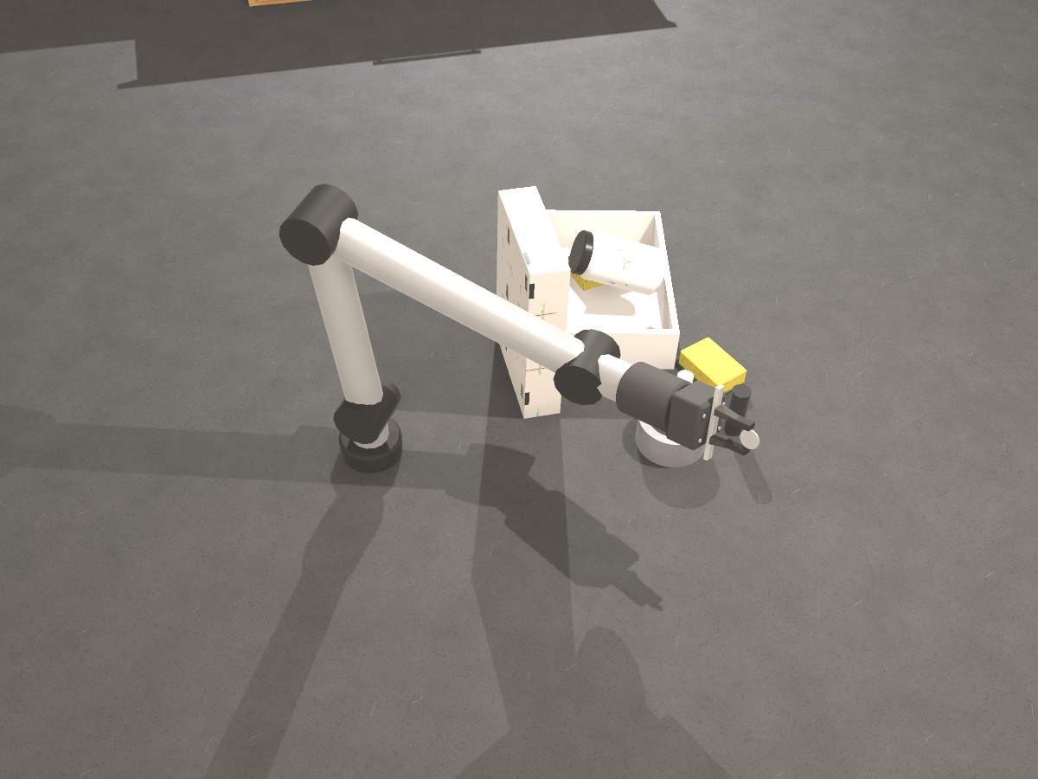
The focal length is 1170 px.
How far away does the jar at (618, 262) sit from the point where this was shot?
1.79 m
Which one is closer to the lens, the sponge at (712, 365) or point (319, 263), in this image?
point (319, 263)
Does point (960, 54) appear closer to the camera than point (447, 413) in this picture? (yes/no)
no
